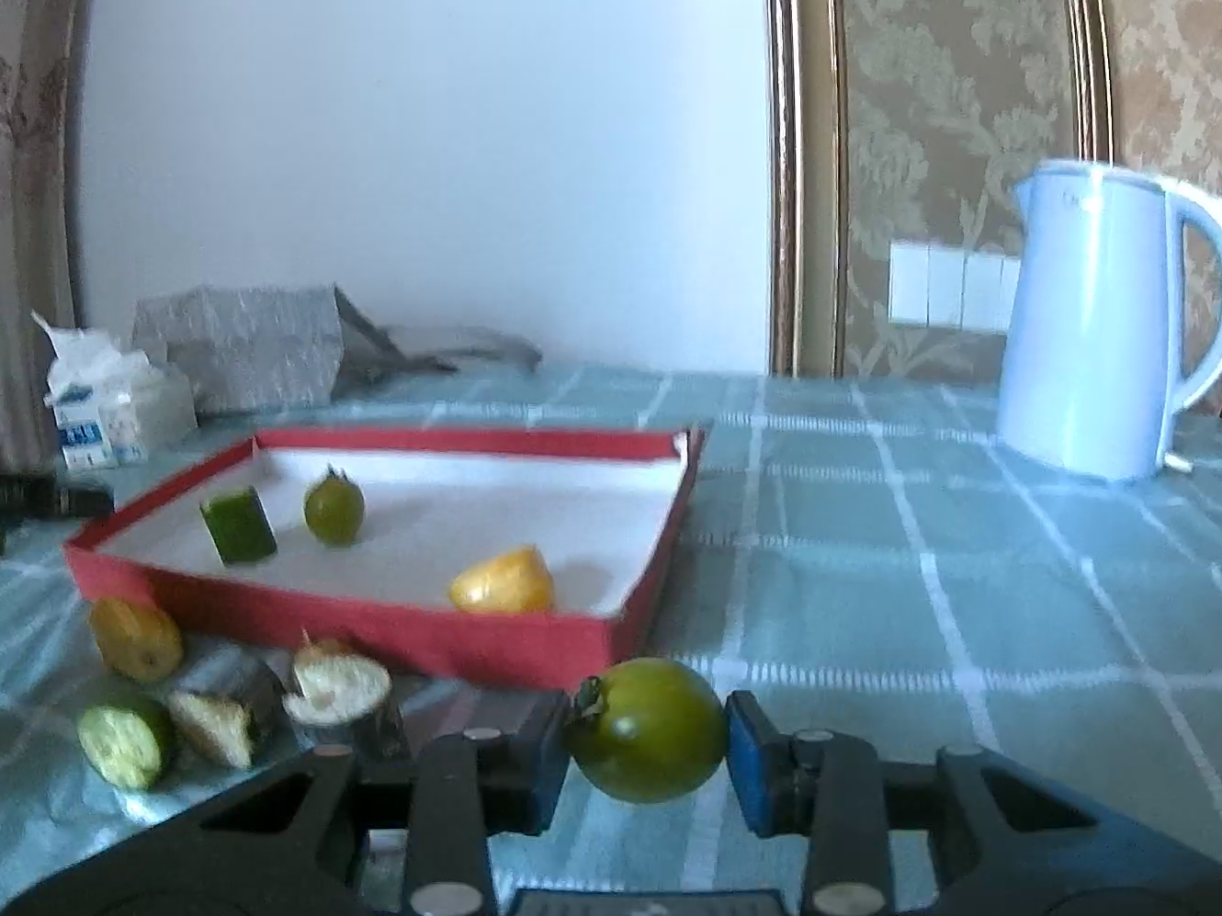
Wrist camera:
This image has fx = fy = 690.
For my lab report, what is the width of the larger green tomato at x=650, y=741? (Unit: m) Around 0.027m
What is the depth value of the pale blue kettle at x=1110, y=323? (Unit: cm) Around 39.4cm
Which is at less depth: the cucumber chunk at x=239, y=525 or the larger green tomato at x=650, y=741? The larger green tomato
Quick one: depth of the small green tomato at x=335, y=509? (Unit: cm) Around 32.7cm
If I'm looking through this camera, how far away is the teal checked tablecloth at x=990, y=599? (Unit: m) Around 0.283m
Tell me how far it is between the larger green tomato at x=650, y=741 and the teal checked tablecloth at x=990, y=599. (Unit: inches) Around 8.8in
